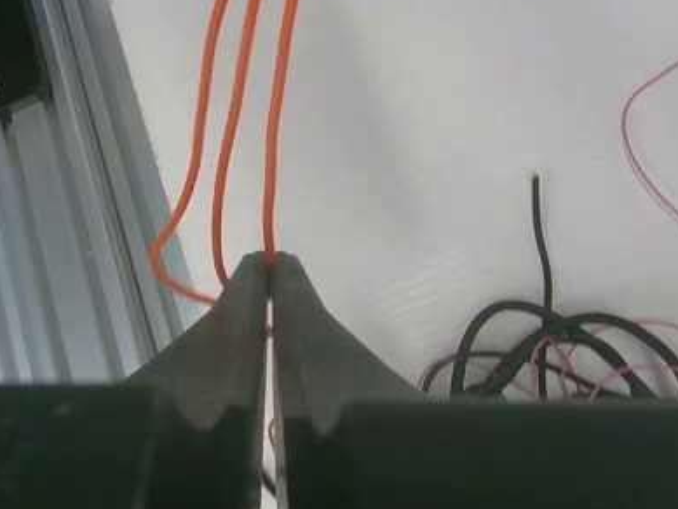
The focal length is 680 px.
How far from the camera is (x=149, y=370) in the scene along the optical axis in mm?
87

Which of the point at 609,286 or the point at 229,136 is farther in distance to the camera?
the point at 229,136

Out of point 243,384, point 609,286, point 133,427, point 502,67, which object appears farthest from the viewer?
point 502,67

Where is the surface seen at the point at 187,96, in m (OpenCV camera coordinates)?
(-0.086, -0.089, 0.373)

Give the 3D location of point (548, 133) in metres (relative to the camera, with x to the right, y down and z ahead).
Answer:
(0.102, -0.060, 0.341)

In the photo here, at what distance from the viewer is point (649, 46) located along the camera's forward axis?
0.340m

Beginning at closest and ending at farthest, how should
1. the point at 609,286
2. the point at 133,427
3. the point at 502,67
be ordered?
the point at 133,427 < the point at 609,286 < the point at 502,67

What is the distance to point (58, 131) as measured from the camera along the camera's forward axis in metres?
0.382

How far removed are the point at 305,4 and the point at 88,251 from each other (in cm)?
18.4

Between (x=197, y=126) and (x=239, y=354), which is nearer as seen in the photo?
(x=239, y=354)

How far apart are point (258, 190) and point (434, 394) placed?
0.443 ft

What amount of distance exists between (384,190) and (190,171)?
10.4 cm

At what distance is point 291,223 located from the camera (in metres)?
0.352

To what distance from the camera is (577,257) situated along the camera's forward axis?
1.081ft

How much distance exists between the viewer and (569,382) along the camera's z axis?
0.319m

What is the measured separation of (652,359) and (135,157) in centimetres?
27.7

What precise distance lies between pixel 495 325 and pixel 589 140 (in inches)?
3.96

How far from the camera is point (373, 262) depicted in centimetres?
34.3

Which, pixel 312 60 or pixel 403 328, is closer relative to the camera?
pixel 403 328

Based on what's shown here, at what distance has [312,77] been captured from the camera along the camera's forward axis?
14.31 inches

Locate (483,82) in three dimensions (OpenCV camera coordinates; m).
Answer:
(0.073, -0.088, 0.349)

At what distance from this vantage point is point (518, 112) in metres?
0.344
